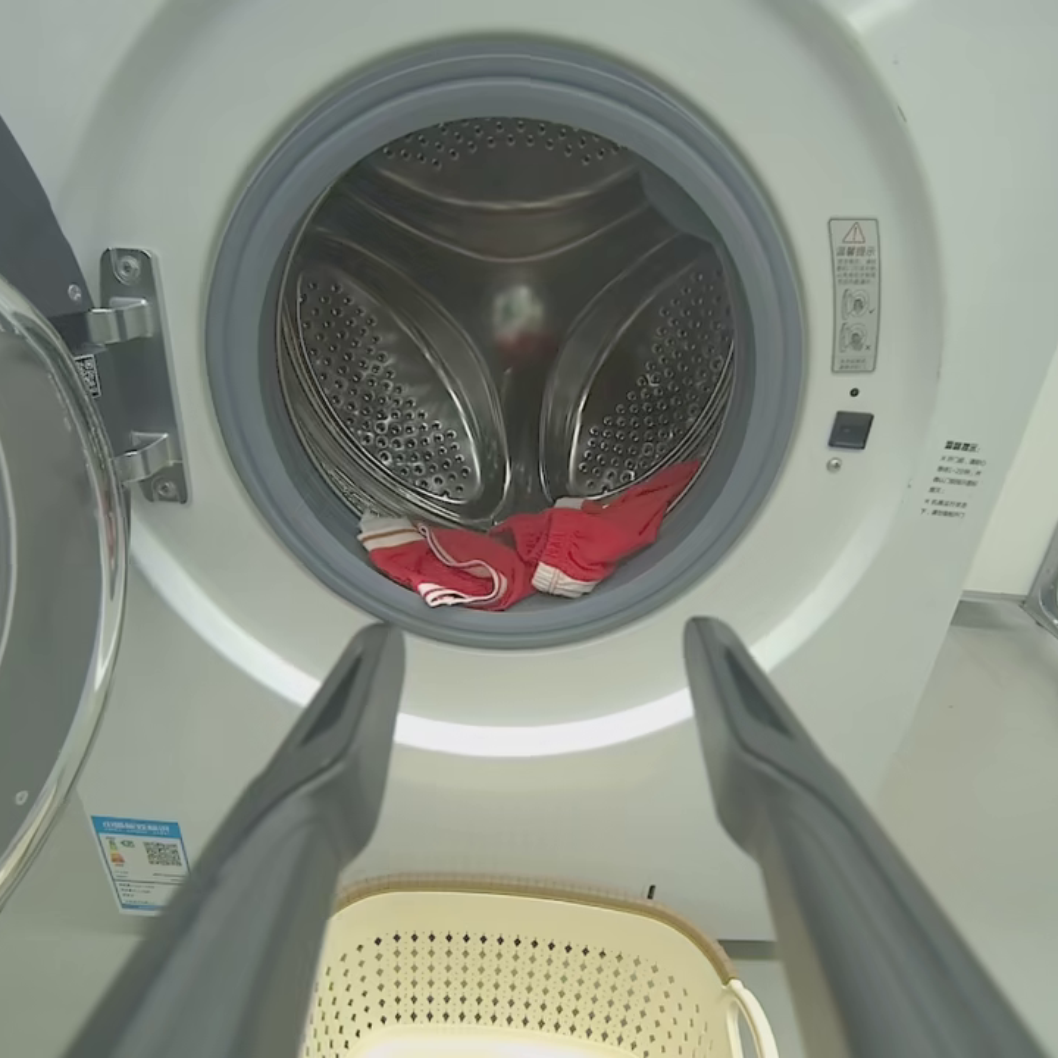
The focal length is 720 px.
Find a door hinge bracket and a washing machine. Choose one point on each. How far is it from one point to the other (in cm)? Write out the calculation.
Door hinge bracket: at (115, 332), depth: about 37.6 cm
Washing machine: at (168, 284), depth: about 38.4 cm
Difference across the image: about 3.8 cm
Depth difference = 38.4 - 37.6 = 0.8 cm
Straight-line distance = sqrt(difference across the image^2 + depth difference^2) = sqrt(3.8^2 + 0.8^2) = 3.9 cm
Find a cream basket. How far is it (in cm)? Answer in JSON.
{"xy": [475, 967], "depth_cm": 52.5}
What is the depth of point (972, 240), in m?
0.356
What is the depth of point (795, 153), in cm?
35.0
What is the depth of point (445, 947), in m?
0.525
